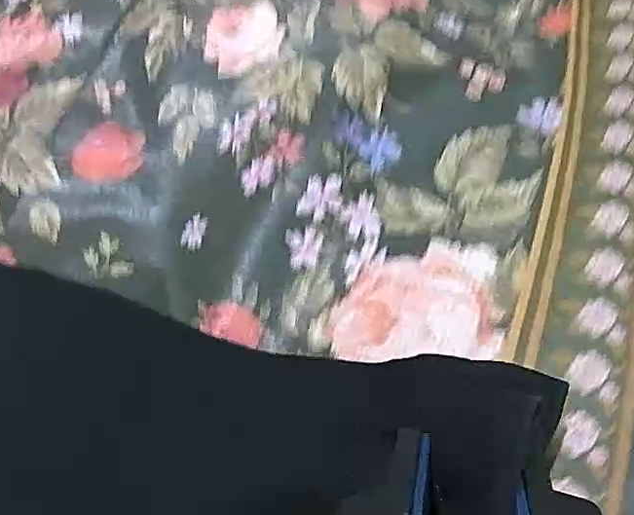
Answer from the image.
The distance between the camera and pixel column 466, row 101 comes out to 0.240 metres.
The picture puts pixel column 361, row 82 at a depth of 0.239 metres.
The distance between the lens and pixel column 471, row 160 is 0.225 metres.
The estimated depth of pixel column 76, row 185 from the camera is 0.226 metres.
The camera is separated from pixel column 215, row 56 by 0.245 metres.
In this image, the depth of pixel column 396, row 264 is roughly 0.204 metres.
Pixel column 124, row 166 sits 0.230 metres from the camera.
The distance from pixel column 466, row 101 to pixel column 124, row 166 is 0.141 metres.
